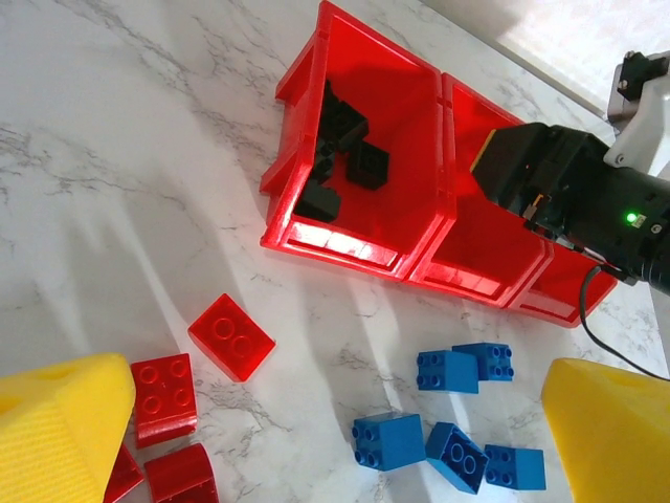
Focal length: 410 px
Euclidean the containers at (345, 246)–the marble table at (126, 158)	6.3 inches
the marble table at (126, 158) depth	10.7 inches
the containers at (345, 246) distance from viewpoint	11.8 inches
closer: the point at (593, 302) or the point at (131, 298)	The point at (131, 298)
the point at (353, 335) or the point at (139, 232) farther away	The point at (353, 335)
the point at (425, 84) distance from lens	13.7 inches
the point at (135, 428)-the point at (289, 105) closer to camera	The point at (135, 428)
